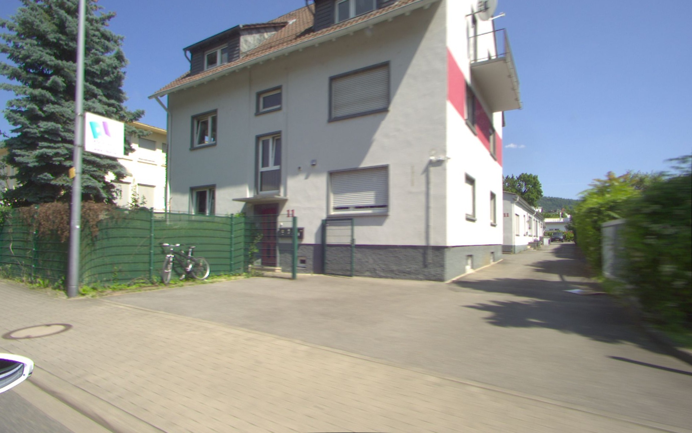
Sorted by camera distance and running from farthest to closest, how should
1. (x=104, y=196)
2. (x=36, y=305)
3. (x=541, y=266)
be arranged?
(x=541, y=266) → (x=104, y=196) → (x=36, y=305)

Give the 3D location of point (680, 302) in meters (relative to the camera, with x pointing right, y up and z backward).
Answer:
(4.54, -1.04, -4.81)

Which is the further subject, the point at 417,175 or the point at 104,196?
the point at 104,196

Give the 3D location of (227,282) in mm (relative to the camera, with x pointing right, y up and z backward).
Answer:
(-3240, -1549, -9615)

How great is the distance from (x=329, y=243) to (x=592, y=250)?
9386 millimetres

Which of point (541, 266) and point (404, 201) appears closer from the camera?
point (404, 201)

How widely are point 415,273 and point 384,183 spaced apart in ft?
8.96

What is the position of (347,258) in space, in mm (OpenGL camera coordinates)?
(26, -1062, -11097)

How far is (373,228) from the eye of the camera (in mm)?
10719

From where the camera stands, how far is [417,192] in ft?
32.8

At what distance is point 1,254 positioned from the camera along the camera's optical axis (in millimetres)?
10141

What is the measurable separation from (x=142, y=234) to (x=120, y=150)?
1.97m

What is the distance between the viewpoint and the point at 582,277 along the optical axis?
11.7m

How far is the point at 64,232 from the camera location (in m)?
7.98

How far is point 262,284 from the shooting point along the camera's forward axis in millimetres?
9452

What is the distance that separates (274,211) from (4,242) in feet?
25.8

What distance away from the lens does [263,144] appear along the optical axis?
13.6 meters

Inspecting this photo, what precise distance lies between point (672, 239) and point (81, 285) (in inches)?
417

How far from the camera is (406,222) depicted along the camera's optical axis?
10185 mm

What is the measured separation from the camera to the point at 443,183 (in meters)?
9.64

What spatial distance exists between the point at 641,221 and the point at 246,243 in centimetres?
981

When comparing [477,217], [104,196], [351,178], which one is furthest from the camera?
[104,196]

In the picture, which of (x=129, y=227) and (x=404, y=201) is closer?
(x=129, y=227)
